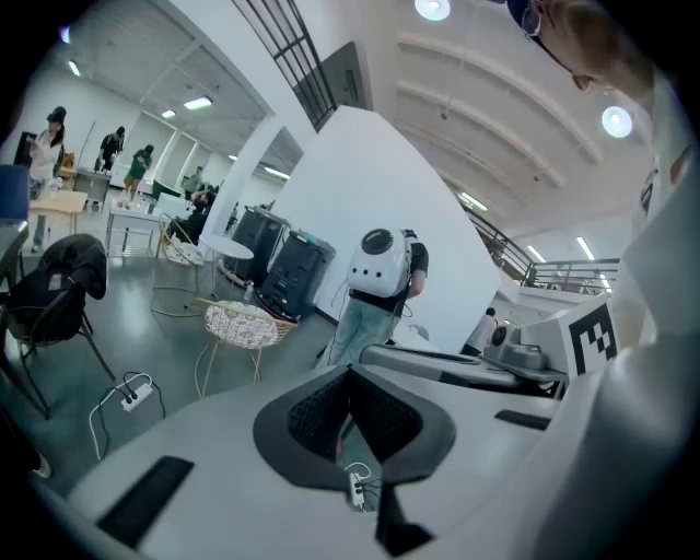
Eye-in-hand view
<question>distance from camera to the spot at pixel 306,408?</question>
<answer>The distance between the lens and the spot at pixel 306,408 is 2.6 in.</answer>
